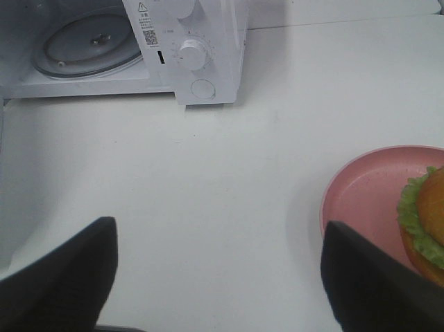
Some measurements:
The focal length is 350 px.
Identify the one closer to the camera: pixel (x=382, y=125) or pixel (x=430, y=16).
pixel (x=382, y=125)
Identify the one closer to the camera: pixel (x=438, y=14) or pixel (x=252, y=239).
pixel (x=252, y=239)
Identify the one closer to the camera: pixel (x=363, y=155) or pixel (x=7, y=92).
pixel (x=363, y=155)
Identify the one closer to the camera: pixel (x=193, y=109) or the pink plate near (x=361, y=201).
pink plate near (x=361, y=201)
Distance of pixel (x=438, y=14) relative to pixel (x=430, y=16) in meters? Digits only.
0.014
